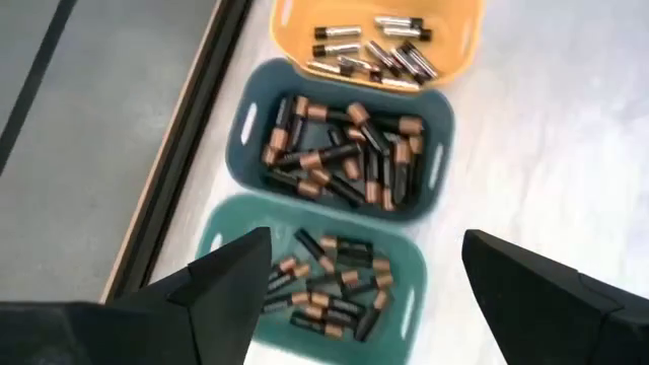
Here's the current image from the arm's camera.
Which is at a greater distance from the camera, the point at (469, 320) or the point at (53, 178)? -> point at (53, 178)
Which is at a greater distance from the camera, the point at (415, 304) or the point at (327, 313)? -> point at (327, 313)
Which is at a greater distance from the camera, the point at (189, 89) or the point at (576, 242)? -> point at (189, 89)
